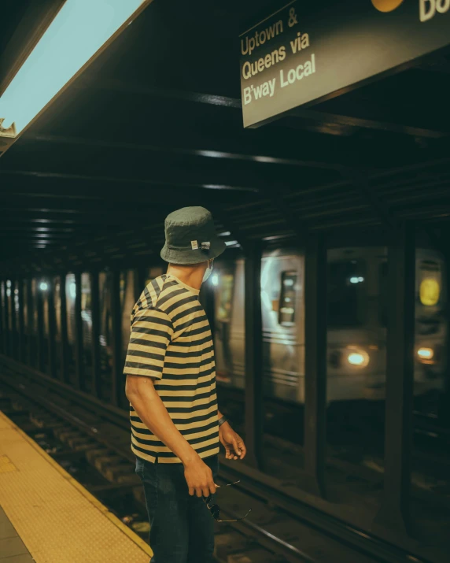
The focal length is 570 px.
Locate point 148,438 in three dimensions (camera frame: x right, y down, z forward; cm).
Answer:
(-31, 63, 230)

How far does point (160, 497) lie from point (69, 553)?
207 centimetres

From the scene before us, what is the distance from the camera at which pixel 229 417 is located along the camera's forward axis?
10203 millimetres

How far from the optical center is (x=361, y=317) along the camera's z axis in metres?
8.21

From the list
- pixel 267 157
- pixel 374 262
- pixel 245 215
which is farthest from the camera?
pixel 374 262

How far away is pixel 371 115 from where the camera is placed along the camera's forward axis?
3465 millimetres

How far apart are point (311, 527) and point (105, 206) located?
450cm

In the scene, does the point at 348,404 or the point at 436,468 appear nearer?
the point at 436,468

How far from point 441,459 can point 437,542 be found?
2.65 meters

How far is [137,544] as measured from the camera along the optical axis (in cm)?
402

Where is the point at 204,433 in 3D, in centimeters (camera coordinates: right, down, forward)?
(-9, 62, 234)

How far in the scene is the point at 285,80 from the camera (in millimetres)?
2396

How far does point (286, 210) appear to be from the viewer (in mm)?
5672

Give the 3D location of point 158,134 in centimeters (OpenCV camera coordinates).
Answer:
(-50, -110, 430)

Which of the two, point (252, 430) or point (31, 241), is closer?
point (252, 430)

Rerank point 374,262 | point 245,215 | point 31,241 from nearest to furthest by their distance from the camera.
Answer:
1. point 245,215
2. point 374,262
3. point 31,241

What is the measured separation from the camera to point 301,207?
5637 mm

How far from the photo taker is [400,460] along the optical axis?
483cm

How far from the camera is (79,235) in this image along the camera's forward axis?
34.9 feet

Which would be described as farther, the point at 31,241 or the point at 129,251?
the point at 31,241

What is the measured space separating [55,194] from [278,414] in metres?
5.47

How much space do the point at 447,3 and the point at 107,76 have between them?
1.94 metres

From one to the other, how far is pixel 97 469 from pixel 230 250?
11.7 feet
